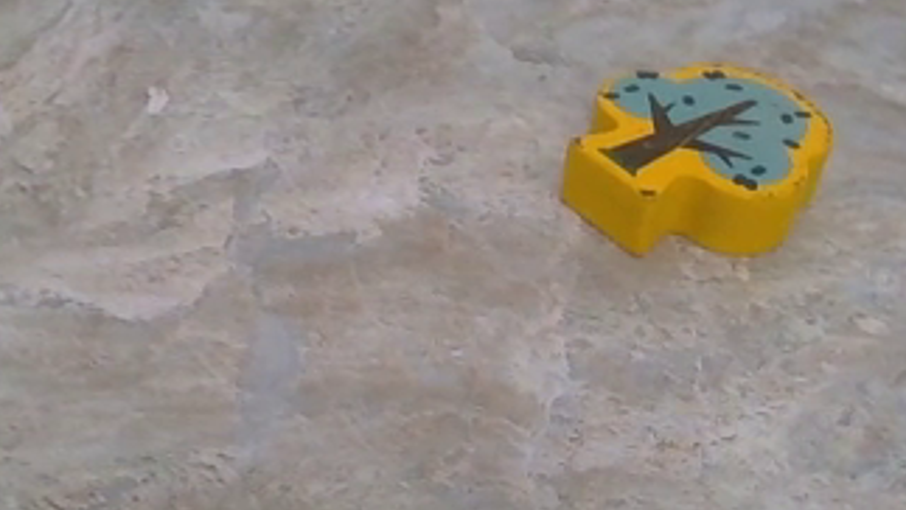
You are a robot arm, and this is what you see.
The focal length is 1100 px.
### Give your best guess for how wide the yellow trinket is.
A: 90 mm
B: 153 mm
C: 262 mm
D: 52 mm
D: 52 mm

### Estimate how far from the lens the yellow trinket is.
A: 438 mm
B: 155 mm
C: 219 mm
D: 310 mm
C: 219 mm

